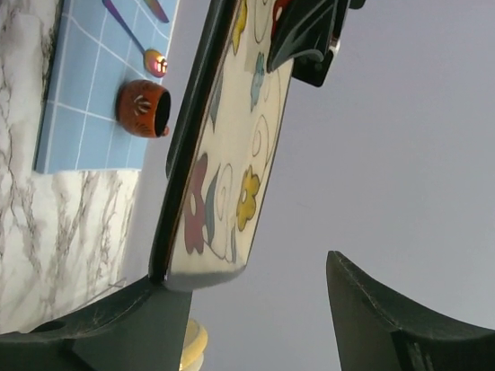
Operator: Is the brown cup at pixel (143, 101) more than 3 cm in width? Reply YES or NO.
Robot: YES.
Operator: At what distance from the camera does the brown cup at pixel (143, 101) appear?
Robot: ~0.483 m.
